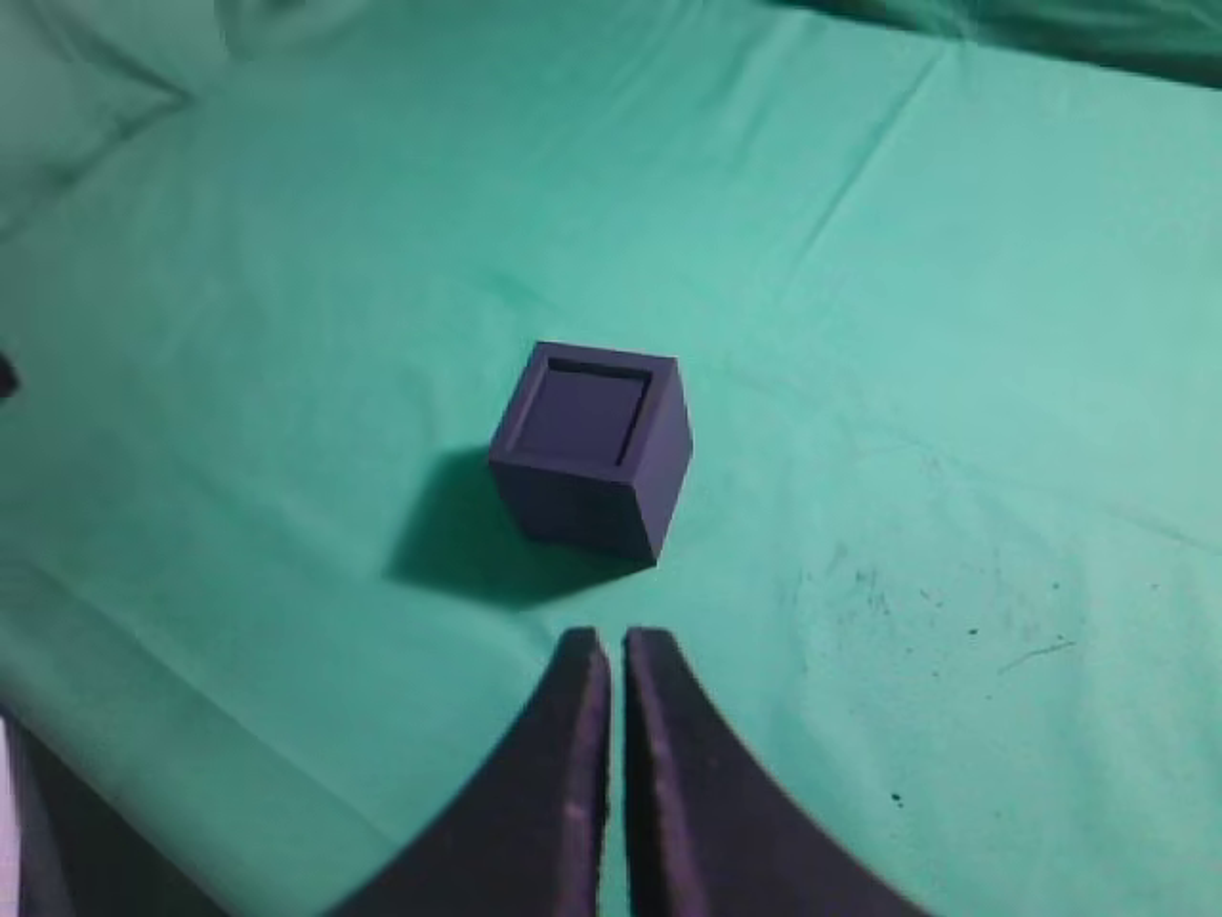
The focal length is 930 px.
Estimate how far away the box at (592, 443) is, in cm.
51.9
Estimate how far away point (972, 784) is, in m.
0.421
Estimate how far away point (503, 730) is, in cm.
47.4
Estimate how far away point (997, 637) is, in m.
0.457
